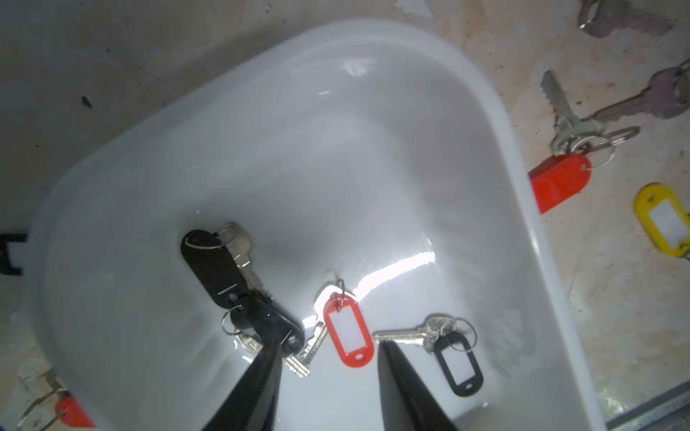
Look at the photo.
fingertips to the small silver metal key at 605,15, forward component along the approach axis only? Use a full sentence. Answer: The forward offset of the small silver metal key at 605,15 from the gripper's fingertips along the tool axis is 4.0 in.
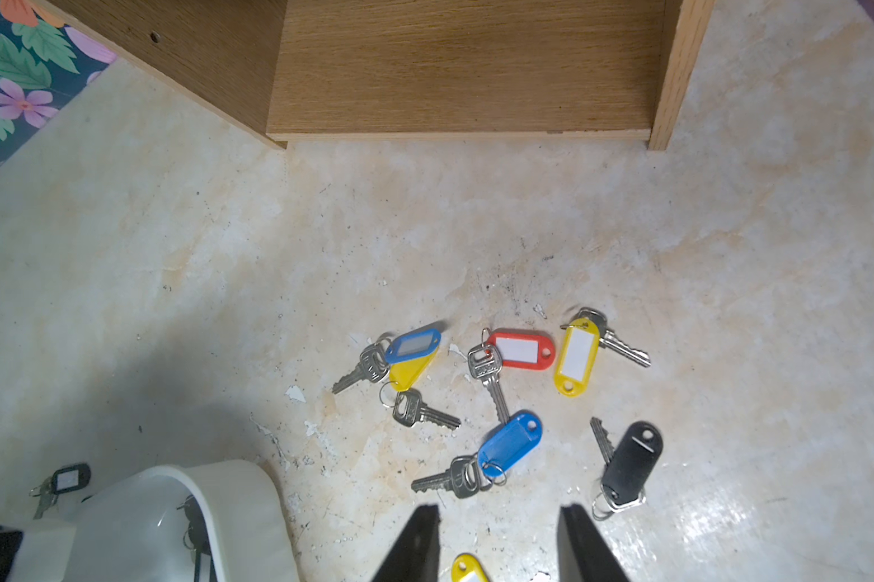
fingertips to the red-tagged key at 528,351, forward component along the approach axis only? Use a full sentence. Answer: The forward offset of the red-tagged key at 528,351 from the gripper's fingertips along the tool axis is 6.2 in.
